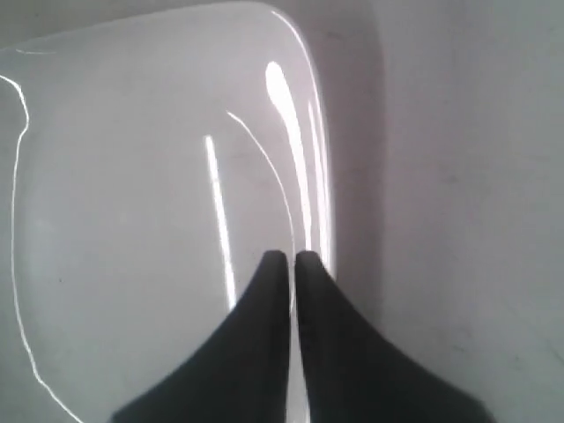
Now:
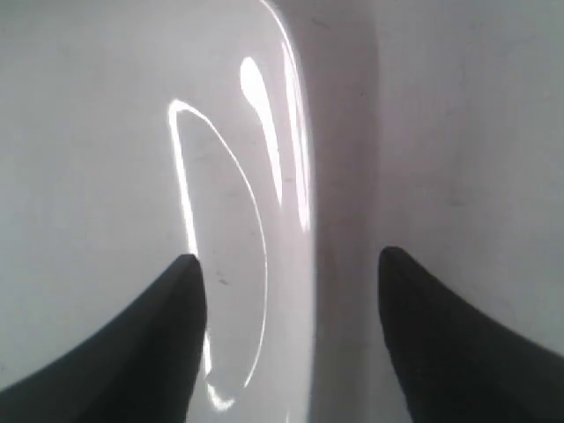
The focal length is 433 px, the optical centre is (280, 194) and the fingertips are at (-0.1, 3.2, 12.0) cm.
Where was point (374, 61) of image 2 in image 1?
[379, 62]
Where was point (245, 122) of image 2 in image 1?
[272, 121]
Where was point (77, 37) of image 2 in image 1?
[135, 62]
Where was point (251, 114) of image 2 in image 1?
[276, 114]
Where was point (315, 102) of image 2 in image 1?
[332, 102]
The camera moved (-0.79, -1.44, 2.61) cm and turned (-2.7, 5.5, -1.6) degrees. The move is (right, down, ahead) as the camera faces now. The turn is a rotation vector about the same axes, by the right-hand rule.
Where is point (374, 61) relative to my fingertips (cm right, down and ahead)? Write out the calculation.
In image 1: (379, 62)
Lens distortion: small
Corrected for the turn = (379, 62) rotated by (2.7, -5.5, 1.6) degrees = (341, 44)
Disparity in x = 341 - 374 = -33 px
Pixels from centre = 341 - 280 = 61 px
Depth = (focal length * move right - pixels from centre * move ahead) / disparity = (433 * (-0.79) - 61 * 2.61) / (-33) = (-342.07 - 159.21) / (-33) = -501.28 / (-33) = 15.2 cm
Right of the camera = (x - centre x) * depth / focal length = (374 - 280) * 15.2 / 433 = 3.3 cm
Down from the camera = (y - centre y) * depth / focal length = (61 - 194) * 15.2 / 433 = -4.7 cm
Offset = (right, down, depth) - fingertips = (3.3, -4.7, 15.2) - (-0.1, 3.2, 12.0) = (3.4, -7.9, 3.2) cm
Is that point where the fingertips would close? no
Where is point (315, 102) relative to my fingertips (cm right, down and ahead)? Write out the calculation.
In image 1: (332, 102)
Lens distortion: small
Corrected for the turn = (332, 102) rotated by (2.7, -5.5, 1.6) degrees = (293, 82)
Disparity in x = 293 - 315 = -22 px
Pixels from centre = 293 - 280 = 13 px
Depth = (focal length * move right - pixels from centre * move ahead) / disparity = (433 * (-0.79) - 13 * 2.61) / (-22) = (-342.07 - 33.93) / (-22) = -376 / (-22) = 17.1 cm
Right of the camera = (x - centre x) * depth / focal length = (315 - 280) * 17.1 / 433 = 1.4 cm
Down from the camera = (y - centre y) * depth / focal length = (102 - 194) * 17.1 / 433 = -3.6 cm
Offset = (right, down, depth) - fingertips = (1.4, -3.6, 17.1) - (-0.1, 3.2, 12.0) = (1.5, -6.8, 5.1) cm
Is that point where the fingertips would close? no
